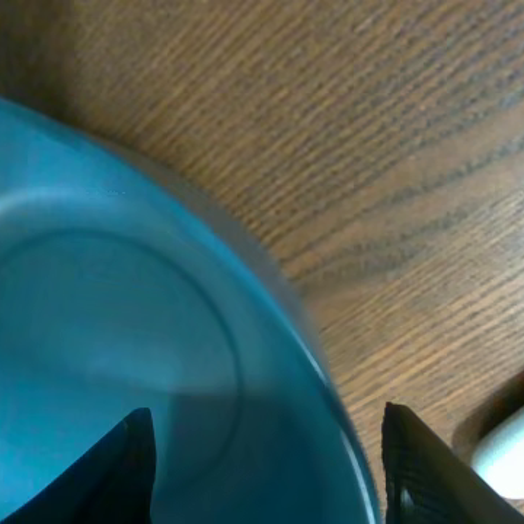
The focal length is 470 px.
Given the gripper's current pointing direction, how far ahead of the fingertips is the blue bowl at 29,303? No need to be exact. Roughly 5 cm.
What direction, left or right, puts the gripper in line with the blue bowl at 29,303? Left, no doubt.
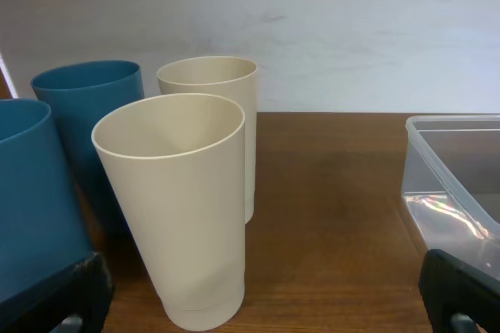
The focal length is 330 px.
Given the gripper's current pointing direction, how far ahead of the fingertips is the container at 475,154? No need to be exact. Roughly 26 cm.
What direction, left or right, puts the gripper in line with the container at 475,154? Right, no doubt.
